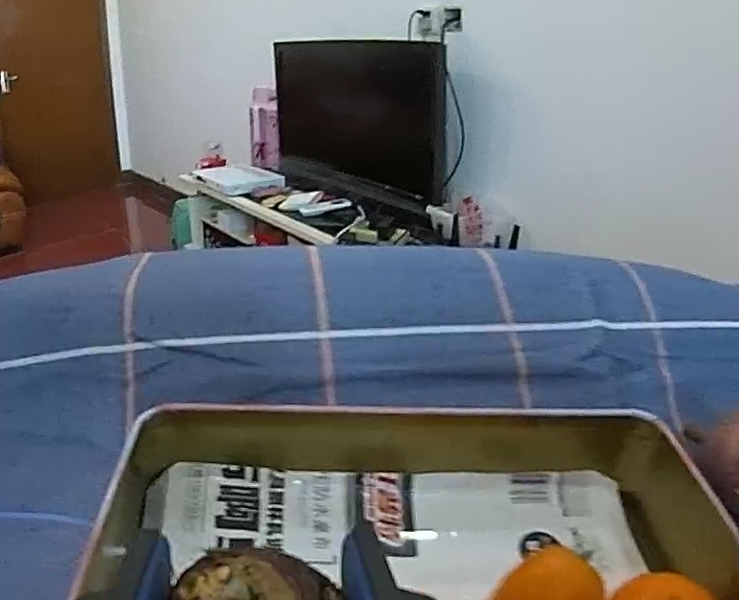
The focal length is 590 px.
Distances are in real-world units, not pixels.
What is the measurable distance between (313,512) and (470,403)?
90 mm

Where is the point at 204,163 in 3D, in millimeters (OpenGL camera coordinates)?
(-643, 567, -2270)

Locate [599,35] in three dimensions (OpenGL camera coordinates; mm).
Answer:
(549, 618, -1189)

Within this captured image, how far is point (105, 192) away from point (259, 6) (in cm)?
221.0

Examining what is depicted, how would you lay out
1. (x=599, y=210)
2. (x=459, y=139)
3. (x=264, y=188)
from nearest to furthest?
1. (x=599, y=210)
2. (x=459, y=139)
3. (x=264, y=188)

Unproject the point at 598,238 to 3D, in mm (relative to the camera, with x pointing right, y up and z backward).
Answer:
(552, 162, -1333)

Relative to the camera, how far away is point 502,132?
149.0cm

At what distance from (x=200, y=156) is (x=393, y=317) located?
294.9cm

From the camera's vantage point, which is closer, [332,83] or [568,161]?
[568,161]

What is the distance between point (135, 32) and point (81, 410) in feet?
12.642

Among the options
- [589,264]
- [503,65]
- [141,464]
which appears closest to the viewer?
[141,464]

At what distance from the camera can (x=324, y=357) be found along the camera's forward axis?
0.845ft

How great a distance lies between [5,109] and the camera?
3.270 meters

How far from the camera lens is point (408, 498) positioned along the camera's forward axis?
0.214m

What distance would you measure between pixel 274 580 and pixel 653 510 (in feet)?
0.569

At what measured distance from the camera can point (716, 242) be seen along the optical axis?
3.572ft

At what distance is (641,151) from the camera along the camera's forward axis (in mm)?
1192

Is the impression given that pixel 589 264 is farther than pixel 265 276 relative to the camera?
Yes

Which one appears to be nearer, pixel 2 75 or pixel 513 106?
pixel 513 106

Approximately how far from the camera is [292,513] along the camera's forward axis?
202mm

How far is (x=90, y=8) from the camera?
3.440 meters

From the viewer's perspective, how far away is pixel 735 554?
15.0 cm

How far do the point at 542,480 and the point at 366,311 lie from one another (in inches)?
4.27
